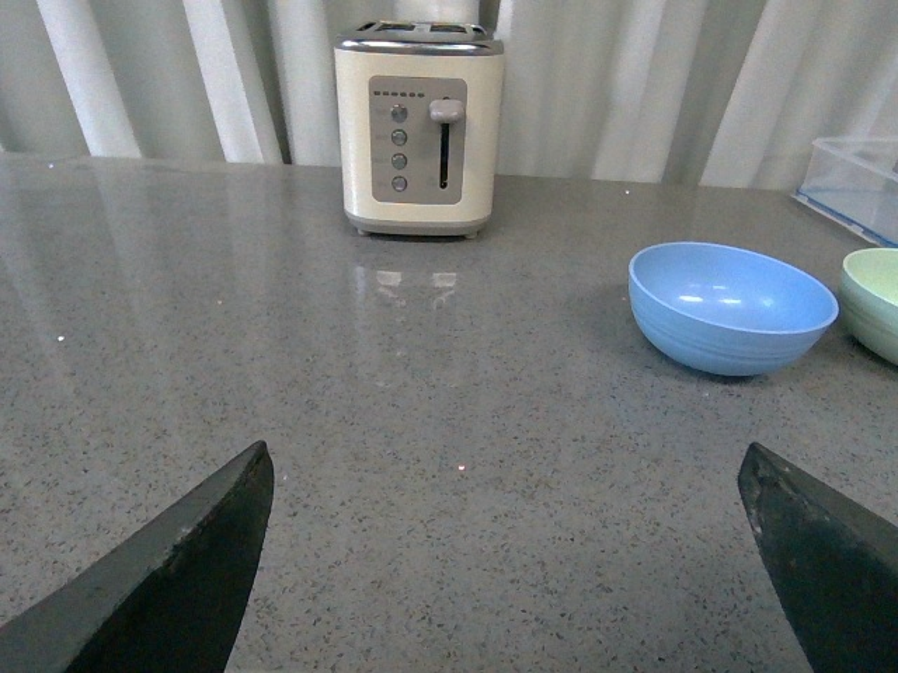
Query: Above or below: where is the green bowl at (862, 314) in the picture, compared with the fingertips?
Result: Above.
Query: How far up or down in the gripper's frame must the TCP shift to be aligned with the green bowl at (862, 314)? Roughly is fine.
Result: 115 mm down.
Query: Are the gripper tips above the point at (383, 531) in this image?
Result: Yes.
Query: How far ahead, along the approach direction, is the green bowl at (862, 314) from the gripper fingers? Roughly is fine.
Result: Roughly 286 mm.
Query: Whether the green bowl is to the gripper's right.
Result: Yes.
